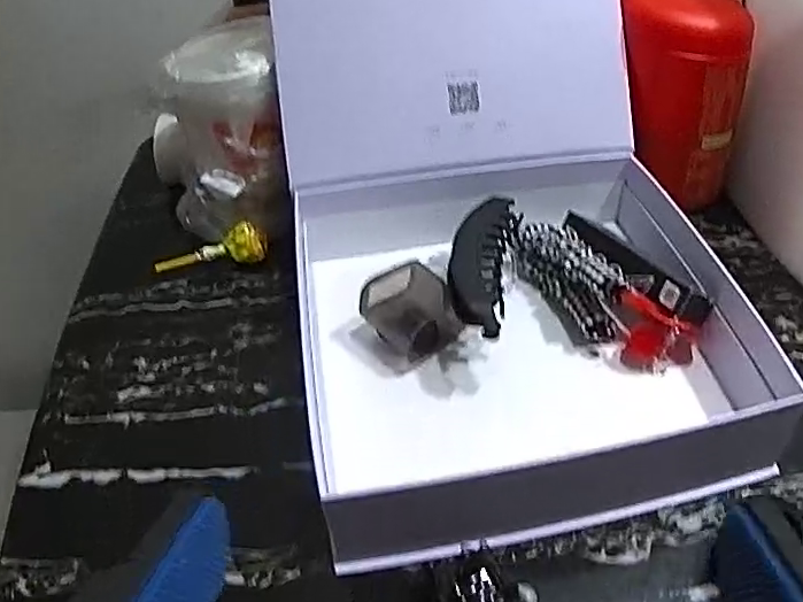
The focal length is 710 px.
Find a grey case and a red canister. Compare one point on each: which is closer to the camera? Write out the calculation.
Grey case: at (404, 317), depth ≈ 37.2 cm
Red canister: at (682, 92), depth ≈ 43.5 cm
Depths: 37.2 < 43.5
Answer: grey case
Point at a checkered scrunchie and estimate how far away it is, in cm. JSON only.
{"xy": [566, 282], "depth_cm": 40.8}
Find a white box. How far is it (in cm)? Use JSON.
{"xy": [563, 507], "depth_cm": 30.5}
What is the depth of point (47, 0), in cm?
52.0
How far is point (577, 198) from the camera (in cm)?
46.9
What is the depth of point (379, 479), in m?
0.333
